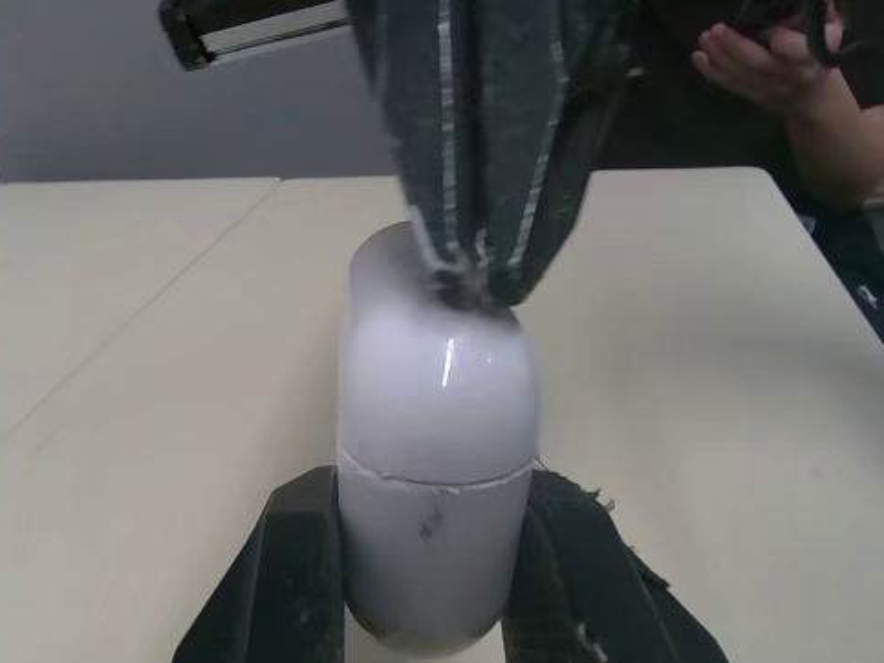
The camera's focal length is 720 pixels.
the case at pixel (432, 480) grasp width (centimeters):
2.0
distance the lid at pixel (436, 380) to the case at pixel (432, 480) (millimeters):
9
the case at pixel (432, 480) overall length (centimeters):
3.8
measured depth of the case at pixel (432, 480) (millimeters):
67
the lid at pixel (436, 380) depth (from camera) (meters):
0.066
